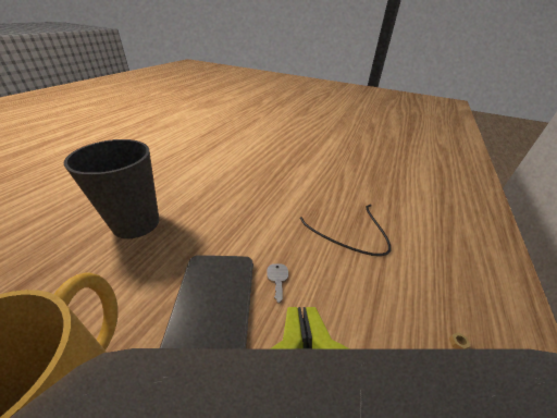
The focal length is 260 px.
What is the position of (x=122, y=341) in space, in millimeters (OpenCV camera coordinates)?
(-135, 114, 224)

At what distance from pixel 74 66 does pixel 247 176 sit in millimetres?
1274

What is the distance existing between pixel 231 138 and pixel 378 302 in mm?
431

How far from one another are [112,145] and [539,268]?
0.96 m

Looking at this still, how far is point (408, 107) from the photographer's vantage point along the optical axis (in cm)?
79.0

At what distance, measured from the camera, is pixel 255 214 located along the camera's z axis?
36.3 centimetres

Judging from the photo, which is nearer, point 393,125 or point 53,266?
point 53,266

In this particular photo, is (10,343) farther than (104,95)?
No

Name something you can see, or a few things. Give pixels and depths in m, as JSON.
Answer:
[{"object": "phone", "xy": [211, 304], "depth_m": 0.246}, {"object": "nut", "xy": [460, 339], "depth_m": 0.236}, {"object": "mug", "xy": [41, 335], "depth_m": 0.164}, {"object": "cup", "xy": [120, 187], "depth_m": 0.266}, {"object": "key", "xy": [277, 279], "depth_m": 0.277}]

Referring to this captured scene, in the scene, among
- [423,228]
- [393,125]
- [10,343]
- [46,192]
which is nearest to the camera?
[10,343]

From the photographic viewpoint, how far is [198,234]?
0.33 m

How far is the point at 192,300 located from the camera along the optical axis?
248 millimetres

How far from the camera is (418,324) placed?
0.25 m

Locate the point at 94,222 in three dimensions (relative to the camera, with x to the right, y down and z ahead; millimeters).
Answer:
(-239, 18, 337)

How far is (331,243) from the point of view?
1.073 feet

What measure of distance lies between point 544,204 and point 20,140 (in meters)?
1.27

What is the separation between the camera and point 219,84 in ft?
2.95

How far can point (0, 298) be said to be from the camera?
138 mm
